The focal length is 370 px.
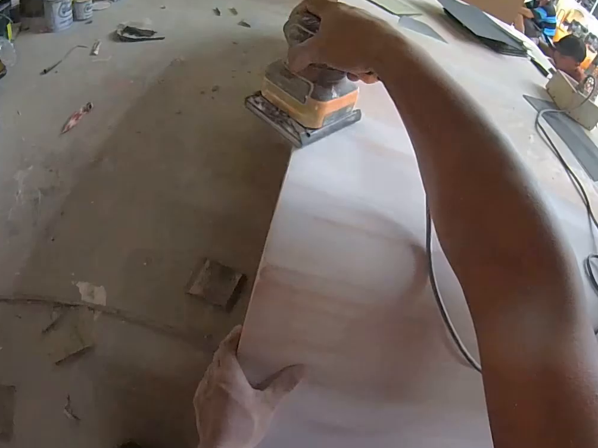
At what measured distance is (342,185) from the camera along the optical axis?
382 millimetres

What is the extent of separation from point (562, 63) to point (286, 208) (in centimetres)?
211.9

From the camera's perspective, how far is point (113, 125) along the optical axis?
3.837 feet

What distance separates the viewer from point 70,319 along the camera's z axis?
2.420 ft

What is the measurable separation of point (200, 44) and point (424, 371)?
1724 mm

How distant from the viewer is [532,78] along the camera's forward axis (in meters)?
0.845

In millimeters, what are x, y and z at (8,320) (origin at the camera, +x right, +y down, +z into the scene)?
(-707, 228, 658)

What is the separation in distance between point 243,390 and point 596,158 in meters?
0.943

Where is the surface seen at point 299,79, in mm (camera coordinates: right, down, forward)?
(1, -159, 380)

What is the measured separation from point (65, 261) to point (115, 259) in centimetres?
14.3

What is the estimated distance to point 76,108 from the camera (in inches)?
45.98

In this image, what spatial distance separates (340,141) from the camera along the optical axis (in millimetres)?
422

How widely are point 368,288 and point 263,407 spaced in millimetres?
173

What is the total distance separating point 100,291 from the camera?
0.806 metres

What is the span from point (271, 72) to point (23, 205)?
93.9 cm

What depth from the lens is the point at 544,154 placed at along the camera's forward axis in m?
0.584

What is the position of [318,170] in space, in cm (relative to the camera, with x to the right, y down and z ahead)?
(2.1, -5.7, 38.7)

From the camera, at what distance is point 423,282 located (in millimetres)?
373
